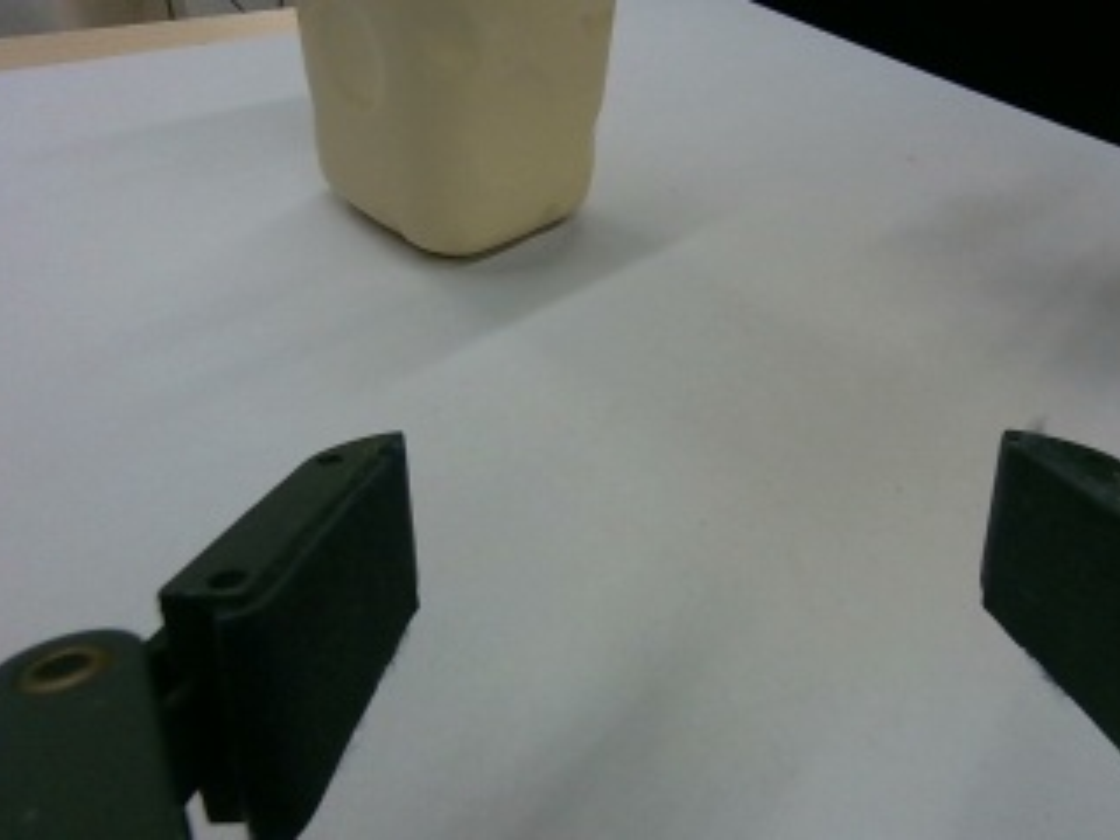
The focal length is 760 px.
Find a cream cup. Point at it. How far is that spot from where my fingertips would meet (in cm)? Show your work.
Where the fingertips would meet: pixel (709, 463), depth ~ 11.2 cm
Cream cup: pixel (456, 113), depth ~ 22.3 cm
Forward = object depth - fingertip depth = 22.3 - 11.2 = 11.1 cm
Right of the fingertips ~ -6.4 cm
Down from the fingertips ~ -9.7 cm
Distance = sqrt(forward**2 + right**2 + down**2) = sqrt(11.1**2 + (-6.4)**2 + (-9.7)**2) = 16.1 cm
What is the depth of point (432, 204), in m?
0.247
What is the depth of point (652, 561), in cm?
18.9
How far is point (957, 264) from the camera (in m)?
0.331
